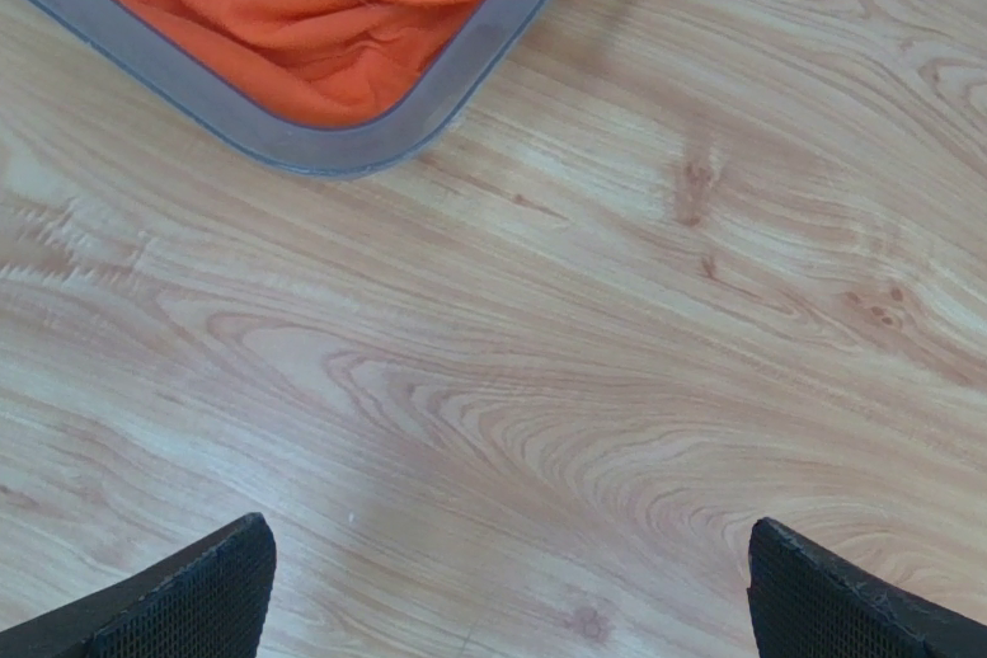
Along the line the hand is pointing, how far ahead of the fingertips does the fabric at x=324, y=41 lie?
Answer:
About 18.7 cm along the axis.
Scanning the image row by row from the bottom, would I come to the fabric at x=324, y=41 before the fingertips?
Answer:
No.
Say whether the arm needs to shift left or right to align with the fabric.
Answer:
Left, that's it.
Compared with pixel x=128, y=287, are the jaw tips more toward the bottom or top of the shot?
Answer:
The jaw tips are nearer the bottom of the shot than pixel x=128, y=287.
